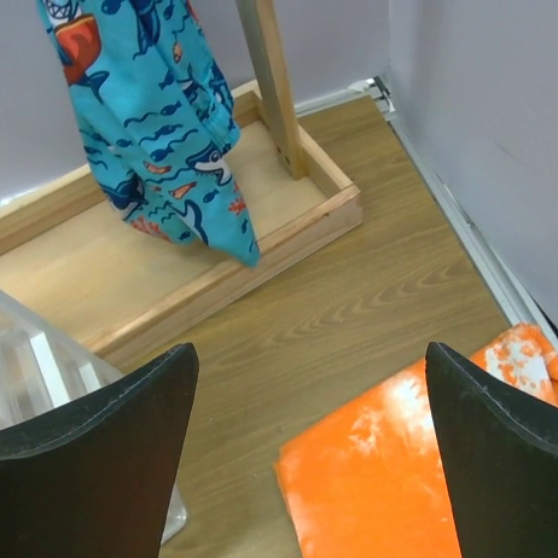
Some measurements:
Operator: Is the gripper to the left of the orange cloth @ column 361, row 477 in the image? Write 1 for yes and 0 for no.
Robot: 1
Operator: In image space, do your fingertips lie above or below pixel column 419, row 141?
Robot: below
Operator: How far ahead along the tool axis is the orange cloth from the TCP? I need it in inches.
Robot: about 2.0 inches
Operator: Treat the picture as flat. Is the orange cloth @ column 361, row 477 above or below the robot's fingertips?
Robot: below
